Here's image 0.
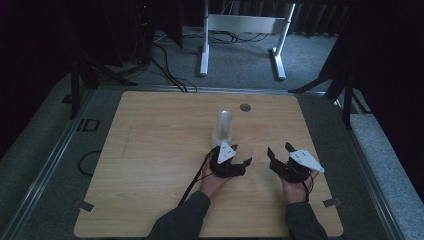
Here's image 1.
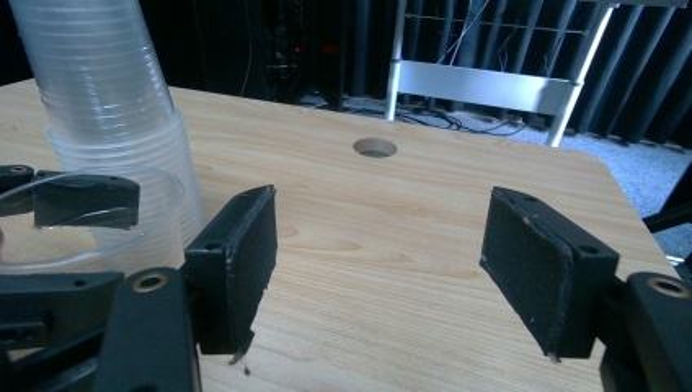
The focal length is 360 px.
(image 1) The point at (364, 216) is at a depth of 29.5 centimetres.
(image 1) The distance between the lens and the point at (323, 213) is 29.6 centimetres.
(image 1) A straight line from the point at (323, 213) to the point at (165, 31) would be 146.8 centimetres long.
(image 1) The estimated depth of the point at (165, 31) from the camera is 140.2 centimetres.
